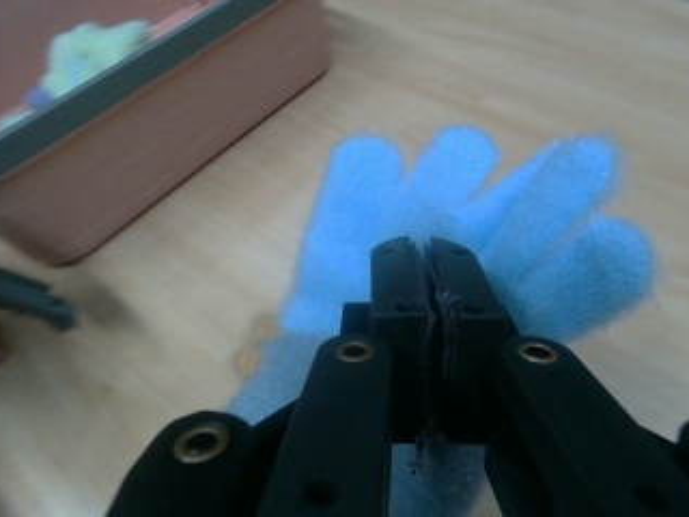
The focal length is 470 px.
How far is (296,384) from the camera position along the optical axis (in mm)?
219

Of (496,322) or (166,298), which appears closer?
(496,322)

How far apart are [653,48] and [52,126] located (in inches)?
15.08

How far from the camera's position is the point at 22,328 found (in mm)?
261

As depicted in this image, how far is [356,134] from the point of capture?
31.2 cm

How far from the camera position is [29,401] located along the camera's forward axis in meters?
0.237

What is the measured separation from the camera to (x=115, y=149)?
254 millimetres

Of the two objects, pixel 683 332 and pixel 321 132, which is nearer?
pixel 683 332

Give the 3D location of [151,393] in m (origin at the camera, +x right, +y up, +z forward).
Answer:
(-0.092, -0.065, 0.230)

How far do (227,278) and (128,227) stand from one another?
8.0 cm

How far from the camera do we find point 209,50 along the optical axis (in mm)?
262

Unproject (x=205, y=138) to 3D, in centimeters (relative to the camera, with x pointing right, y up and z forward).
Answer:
(-8.6, 7.5, 29.8)

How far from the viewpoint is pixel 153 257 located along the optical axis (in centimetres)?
27.6

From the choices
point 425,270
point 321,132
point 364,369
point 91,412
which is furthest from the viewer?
point 321,132

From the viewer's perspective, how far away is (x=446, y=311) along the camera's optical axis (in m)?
0.081

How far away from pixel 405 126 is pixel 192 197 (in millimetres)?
145

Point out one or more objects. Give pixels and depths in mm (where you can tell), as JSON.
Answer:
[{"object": "light blue glove", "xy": [517, 216]}, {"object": "pale green glove", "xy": [93, 50], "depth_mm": 313}, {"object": "pink bin", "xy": [132, 130], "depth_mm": 255}]

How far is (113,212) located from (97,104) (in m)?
0.067
